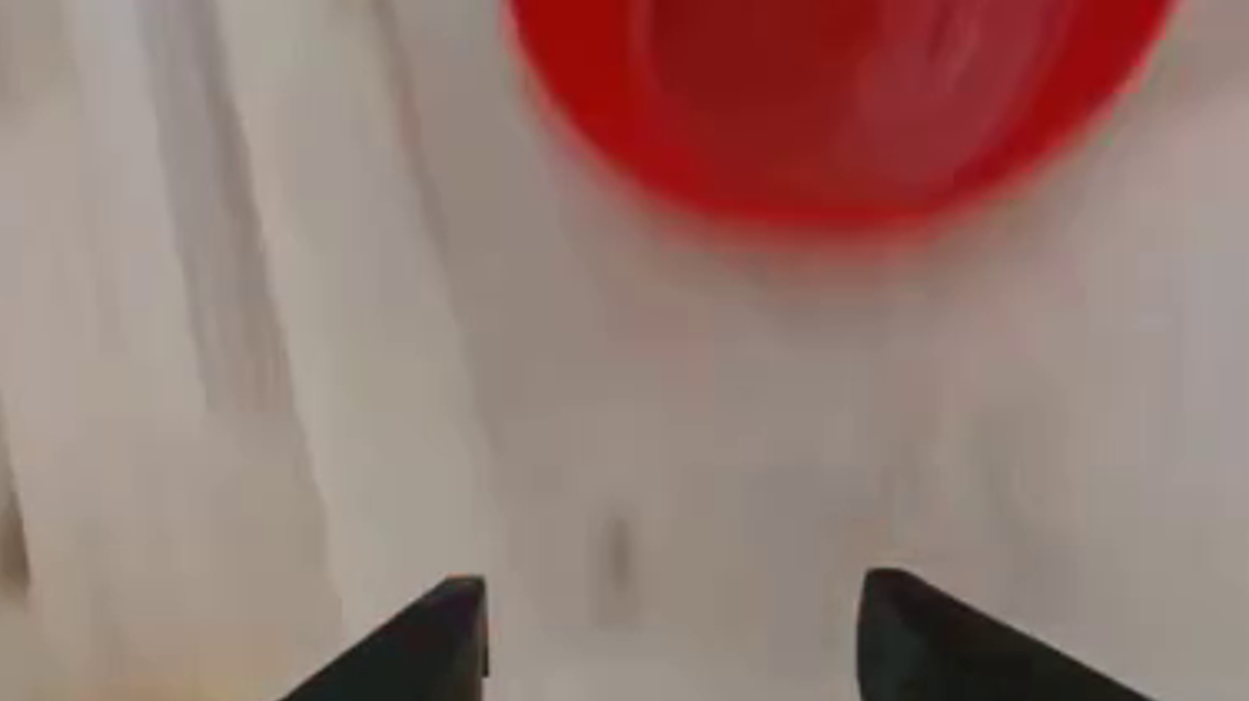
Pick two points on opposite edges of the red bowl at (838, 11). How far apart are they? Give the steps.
Real size ≈ 12.3 cm
Edges: (519, 34), (1154, 34)
Size in the image = 1154 - 519 = 635 px
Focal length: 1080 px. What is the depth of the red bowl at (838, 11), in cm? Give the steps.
Distance from the camera = focal length * real size / size in the image = 1080 * 12.3 / 635 = 20.9 cm
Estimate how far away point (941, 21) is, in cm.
22.0
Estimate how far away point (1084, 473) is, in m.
0.211
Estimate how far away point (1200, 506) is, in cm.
20.5
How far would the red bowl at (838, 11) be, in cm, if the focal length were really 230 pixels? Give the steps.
Distance from the camera = focal length * real size / size in the image = 230 * 12.3 / 635 = 4.5 cm
